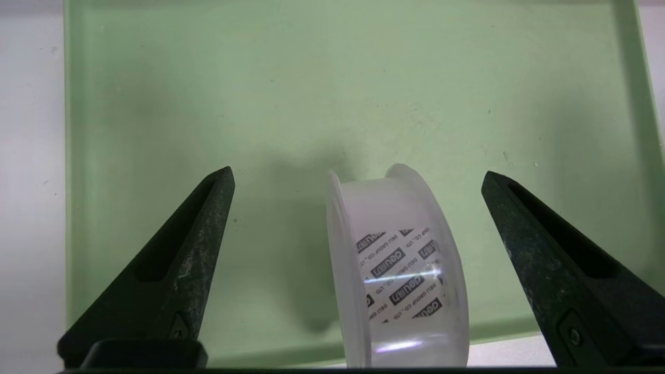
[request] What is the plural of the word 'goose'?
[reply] The plural of 'goose' is 'geese'.
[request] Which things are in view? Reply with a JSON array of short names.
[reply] ["pale-green tray", "translucent white spool", "two black gripper fingers", "white surface"]
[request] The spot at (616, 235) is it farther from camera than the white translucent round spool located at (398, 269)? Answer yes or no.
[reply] Yes.
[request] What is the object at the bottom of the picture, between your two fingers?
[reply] It is a translucent white spool with a printed label showing inside it.
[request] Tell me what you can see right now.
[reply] My two black gripper fingers are open on either side of a translucent white spool, above a pale-green tray on a white surface.
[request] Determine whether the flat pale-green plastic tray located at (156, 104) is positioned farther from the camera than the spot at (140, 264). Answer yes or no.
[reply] Yes.
